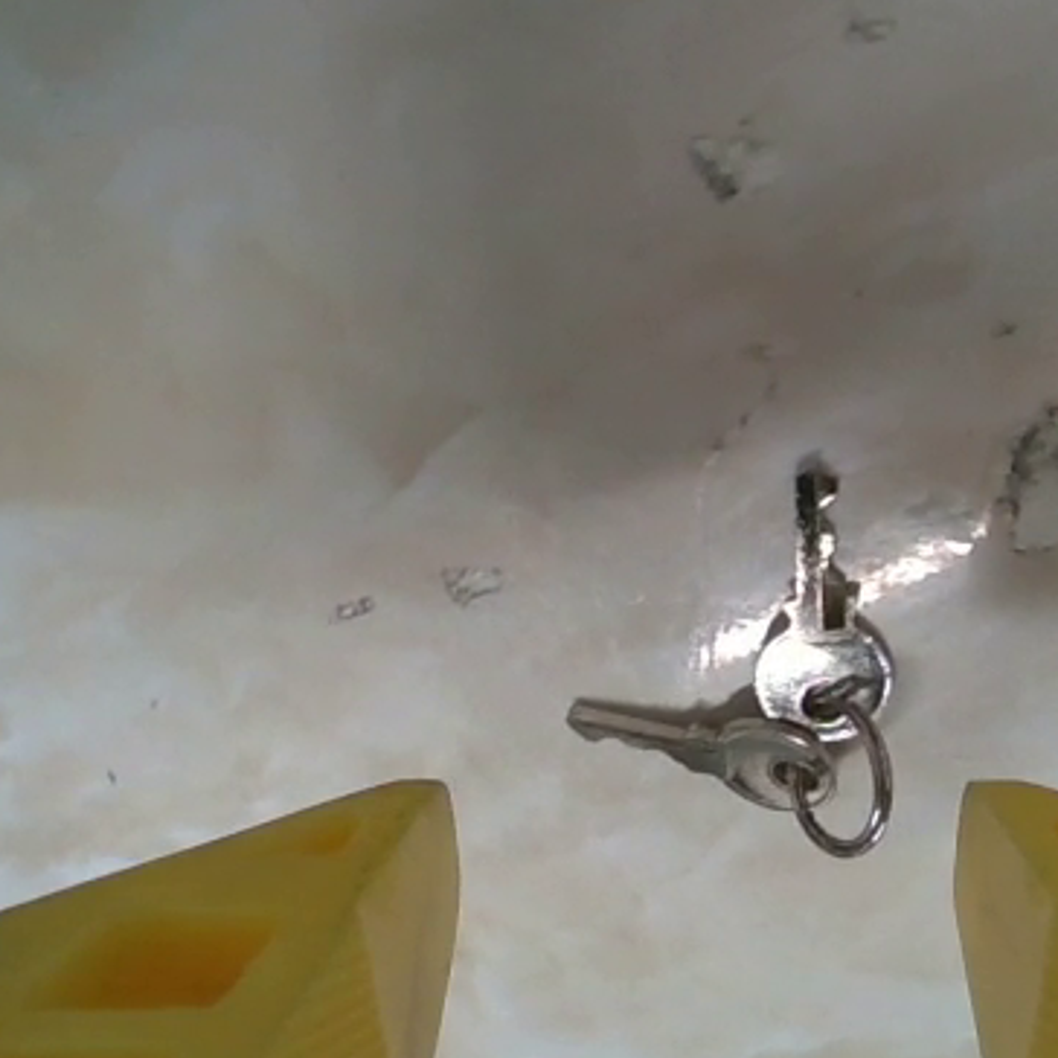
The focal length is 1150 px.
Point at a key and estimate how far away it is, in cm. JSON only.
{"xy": [754, 754], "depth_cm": 12.3}
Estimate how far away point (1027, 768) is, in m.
0.117
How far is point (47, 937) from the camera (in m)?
0.067
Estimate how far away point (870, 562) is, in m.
0.112
